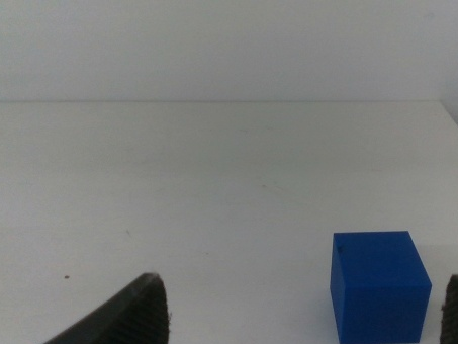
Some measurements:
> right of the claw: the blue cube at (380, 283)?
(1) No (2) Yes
2
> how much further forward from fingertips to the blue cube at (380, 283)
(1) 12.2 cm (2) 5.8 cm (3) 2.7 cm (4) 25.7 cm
1
